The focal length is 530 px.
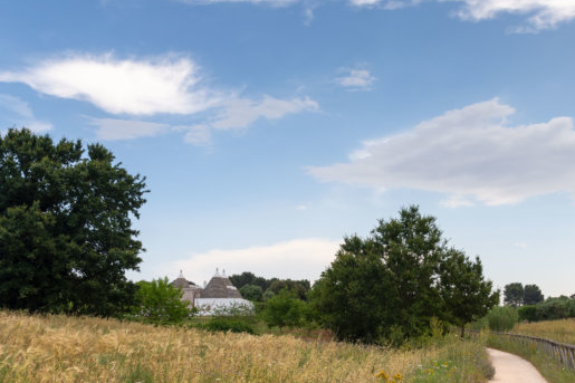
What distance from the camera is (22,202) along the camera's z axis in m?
30.6

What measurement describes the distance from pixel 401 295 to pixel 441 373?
20.4 meters

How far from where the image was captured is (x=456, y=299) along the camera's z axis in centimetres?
3897

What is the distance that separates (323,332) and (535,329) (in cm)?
2462

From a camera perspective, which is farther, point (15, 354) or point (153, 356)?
point (153, 356)

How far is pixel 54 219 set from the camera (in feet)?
93.5

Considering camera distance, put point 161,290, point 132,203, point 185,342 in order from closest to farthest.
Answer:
1. point 185,342
2. point 132,203
3. point 161,290

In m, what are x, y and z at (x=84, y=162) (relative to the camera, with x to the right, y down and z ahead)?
(-11.98, -1.63, 31.51)

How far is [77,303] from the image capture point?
30732mm

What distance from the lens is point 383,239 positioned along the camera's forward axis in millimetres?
35529

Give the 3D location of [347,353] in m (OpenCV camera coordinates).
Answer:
(2.06, 5.53, 17.57)

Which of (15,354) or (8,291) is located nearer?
(15,354)

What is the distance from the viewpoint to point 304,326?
4313 cm

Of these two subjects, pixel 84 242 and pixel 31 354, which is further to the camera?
pixel 84 242

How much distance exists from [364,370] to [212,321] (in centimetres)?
3497

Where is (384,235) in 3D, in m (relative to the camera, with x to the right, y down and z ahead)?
(6.64, 3.05, 35.67)

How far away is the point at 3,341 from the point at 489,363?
18.9 meters

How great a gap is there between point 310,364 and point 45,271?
2152 centimetres

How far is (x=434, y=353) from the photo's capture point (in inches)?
755

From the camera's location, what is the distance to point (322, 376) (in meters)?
10.1

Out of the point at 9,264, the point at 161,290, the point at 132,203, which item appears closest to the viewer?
the point at 9,264

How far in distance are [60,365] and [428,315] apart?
29.9 meters

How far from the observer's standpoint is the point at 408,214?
36.4 m
